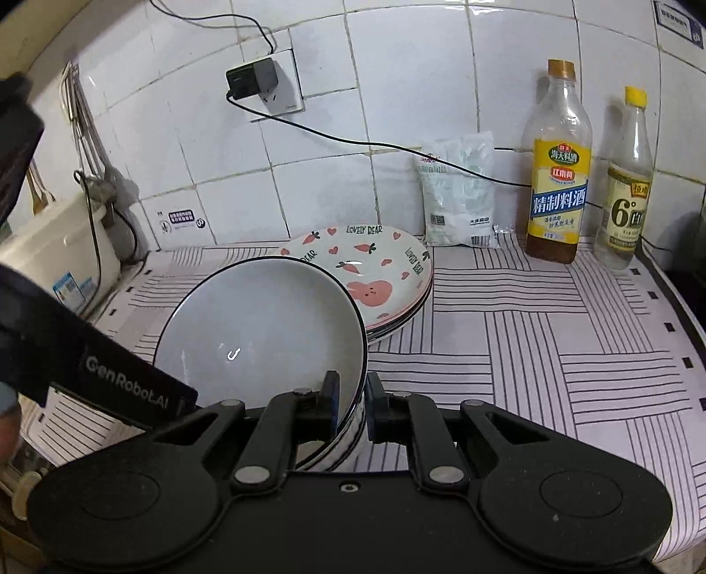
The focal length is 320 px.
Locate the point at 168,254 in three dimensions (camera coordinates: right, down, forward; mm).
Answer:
(-333, -96, 541)

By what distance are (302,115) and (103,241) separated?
0.435 metres

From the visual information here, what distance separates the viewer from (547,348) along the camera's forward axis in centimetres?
27.2

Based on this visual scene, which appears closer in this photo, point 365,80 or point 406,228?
point 365,80

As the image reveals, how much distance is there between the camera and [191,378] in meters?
0.157

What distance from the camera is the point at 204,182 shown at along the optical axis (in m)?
0.477

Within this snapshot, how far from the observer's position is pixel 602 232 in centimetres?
33.5

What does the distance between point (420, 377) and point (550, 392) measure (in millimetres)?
118

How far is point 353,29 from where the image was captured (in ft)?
0.974

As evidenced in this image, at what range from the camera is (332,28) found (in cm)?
29.8

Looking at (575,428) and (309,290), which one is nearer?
(309,290)

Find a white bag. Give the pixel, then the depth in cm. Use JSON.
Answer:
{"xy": [459, 194], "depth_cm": 37.0}

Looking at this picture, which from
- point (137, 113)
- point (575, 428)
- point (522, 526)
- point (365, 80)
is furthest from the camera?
point (137, 113)

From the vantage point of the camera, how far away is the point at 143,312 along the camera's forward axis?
440mm

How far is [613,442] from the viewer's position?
18.4 cm

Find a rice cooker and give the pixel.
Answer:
(53, 261)

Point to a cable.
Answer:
(353, 141)

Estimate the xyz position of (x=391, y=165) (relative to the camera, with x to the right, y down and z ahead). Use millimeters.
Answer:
(58, -192, 416)

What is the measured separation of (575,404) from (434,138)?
0.349 metres

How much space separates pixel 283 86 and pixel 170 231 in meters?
0.355
